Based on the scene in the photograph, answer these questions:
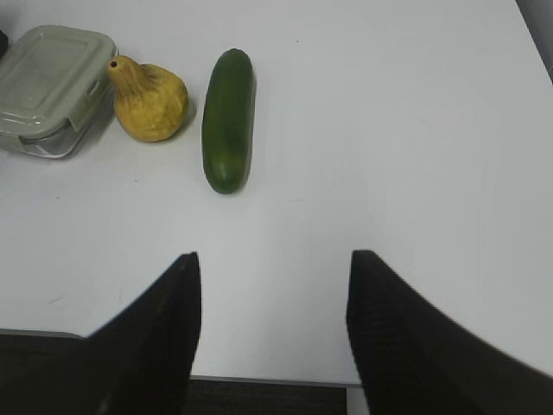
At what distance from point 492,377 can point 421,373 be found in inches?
0.42

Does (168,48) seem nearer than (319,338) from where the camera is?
No

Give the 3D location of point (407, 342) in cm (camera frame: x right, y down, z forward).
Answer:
(2.3, 2.7, 7.7)

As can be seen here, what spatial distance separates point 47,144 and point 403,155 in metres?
0.326

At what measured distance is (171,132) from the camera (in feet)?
1.335

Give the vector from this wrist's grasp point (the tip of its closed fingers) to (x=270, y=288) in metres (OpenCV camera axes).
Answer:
(-0.005, 0.052, 0.219)

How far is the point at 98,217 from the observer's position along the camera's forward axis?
0.372m

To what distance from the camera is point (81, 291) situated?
335 millimetres

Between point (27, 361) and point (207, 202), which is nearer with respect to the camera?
point (27, 361)

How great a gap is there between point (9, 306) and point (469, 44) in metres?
0.542

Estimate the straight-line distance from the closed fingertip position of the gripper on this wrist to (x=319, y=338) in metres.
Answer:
0.218

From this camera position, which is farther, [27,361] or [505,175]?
[505,175]

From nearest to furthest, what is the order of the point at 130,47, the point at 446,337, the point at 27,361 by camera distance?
the point at 446,337 → the point at 27,361 → the point at 130,47

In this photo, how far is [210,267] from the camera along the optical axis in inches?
13.75

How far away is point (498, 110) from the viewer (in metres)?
0.454

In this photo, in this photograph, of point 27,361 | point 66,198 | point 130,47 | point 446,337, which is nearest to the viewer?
point 446,337

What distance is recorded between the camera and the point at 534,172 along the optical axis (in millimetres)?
409

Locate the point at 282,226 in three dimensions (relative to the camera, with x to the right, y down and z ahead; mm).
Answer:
(4, 31, 371)

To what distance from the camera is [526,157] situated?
418mm

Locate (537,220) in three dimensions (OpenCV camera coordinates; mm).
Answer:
(229, 26, 379)

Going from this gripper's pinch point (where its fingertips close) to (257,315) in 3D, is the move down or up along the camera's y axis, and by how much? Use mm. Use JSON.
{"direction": "down", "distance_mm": 70}

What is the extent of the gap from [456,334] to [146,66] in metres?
0.374

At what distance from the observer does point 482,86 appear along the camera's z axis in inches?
18.64

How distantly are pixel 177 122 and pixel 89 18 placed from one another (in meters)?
0.231

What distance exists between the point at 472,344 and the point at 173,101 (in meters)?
0.360

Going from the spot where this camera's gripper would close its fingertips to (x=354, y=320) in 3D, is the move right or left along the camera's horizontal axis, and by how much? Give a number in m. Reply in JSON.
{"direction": "right", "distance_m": 0.021}

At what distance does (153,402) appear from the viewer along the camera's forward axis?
0.251 feet
